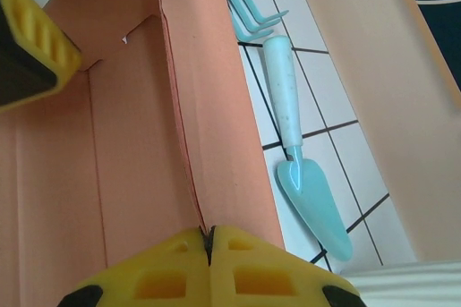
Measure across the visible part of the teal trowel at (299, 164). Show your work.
Physical span ≈ 18.2 cm
Endpoints: (263, 44), (326, 249)
Span in the image = √((326 - 263)² + (249 - 44)²) = 214 px
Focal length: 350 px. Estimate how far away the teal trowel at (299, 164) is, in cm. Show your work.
Depth = focal length · physical span / span in the image = 350 · 18.2 / 214 = 29.8 cm
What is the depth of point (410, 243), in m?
0.435
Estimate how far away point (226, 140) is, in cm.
11.0
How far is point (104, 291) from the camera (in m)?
0.062
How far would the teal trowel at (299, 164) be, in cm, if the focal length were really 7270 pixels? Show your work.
Depth = focal length · physical span / span in the image = 7270 · 18.2 / 214 = 618.3 cm
